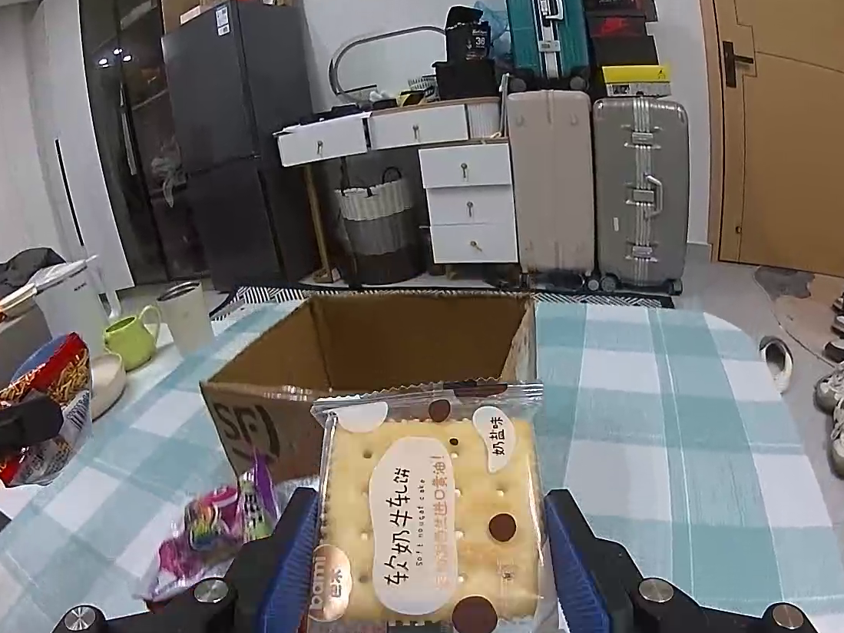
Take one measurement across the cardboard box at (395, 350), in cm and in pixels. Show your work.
True span ≈ 27.4 cm
Edges: (217, 427), (521, 296)
Span in pixels = √((521 − 217)² + (427 − 296)²) = 331 px
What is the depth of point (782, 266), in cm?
252.0
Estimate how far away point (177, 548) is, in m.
0.222
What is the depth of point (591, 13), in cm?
169.1
